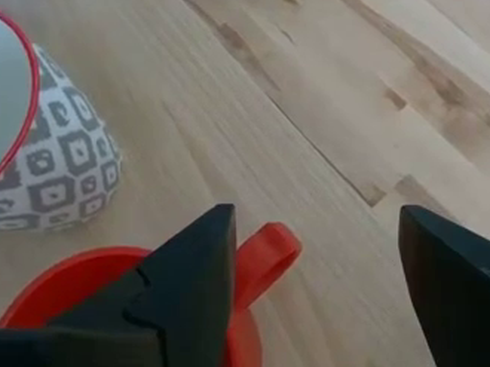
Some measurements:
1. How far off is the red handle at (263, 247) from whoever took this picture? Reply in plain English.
That's 175 mm.
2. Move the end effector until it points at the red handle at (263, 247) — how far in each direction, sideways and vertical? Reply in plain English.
Translate 18 mm to the left and 41 mm down.
